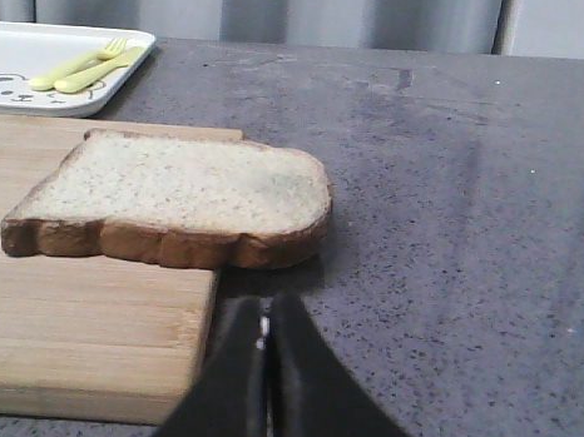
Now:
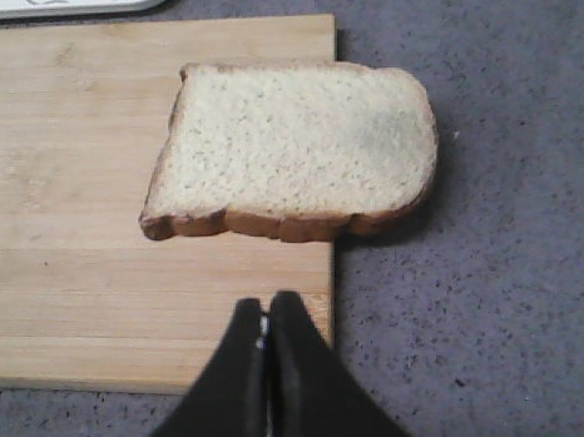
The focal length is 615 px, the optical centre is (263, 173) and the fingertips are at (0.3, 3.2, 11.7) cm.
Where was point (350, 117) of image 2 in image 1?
[248, 173]
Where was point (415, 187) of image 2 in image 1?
[307, 221]
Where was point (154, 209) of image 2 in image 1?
[22, 214]
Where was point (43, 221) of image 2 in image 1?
out of view
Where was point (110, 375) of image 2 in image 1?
out of view
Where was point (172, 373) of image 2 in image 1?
out of view
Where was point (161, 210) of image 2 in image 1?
[29, 215]
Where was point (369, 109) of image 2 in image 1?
[267, 170]
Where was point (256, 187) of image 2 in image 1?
[141, 208]
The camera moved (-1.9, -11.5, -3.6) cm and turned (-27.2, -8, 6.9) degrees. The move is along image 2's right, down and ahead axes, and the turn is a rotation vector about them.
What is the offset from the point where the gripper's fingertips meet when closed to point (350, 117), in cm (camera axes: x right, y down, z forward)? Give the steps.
In image 1: (248, 173)
Lens distortion: small
Without the rotation = (248, 173) rotated by (27.2, 8, -6.9) degrees = (320, -147)
Shift in y = -147 - 117 = -264 px
Pixels from centre = -147 - 173 = -320 px
Depth = (focal length * move down - pixels from centre * move ahead) / shift = (615 * (-11.5) - (-320) * (-3.6)) / (-264) = (-7072.5 - 1152) / (-264) = -8224.5 / (-264) = 31.2 cm
Right of the camera = (x - centre x) * depth / focal length = (350 - 263) * 31.2 / 615 = 4.4 cm
Down from the camera = (y - centre y) * depth / focal length = (117 - 173) * 31.2 / 615 = -2.8 cm
Offset = (right, down, depth) - fingertips = (4.4, -2.8, 31.2) - (0.3, 3.2, 11.7) = (4.1, -6.0, 19.5) cm
Between the fingers? no
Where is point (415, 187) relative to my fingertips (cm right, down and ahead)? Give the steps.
In image 1: (307, 221)
Lens distortion: small
Without the rotation = (307, 221) rotated by (27.2, 8, -6.9) degrees = (391, -99)
Shift in y = -99 - 187 = -286 px
Pixels from centre = -99 - 173 = -272 px
Depth = (focal length * move down - pixels from centre * move ahead) / shift = (615 * (-11.5) - (-272) * (-3.6)) / (-286) = (-7072.5 - 979.2) / (-286) = -8051.7 / (-286) = 28.2 cm
Right of the camera = (x - centre x) * depth / focal length = (415 - 263) * 28.2 / 615 = 7.0 cm
Down from the camera = (y - centre y) * depth / focal length = (187 - 173) * 28.2 / 615 = 0.6 cm
Offset = (right, down, depth) - fingertips = (7.0, 0.6, 28.2) - (0.3, 3.2, 11.7) = (6.7, -2.6, 16.5) cm
Between the fingers? no
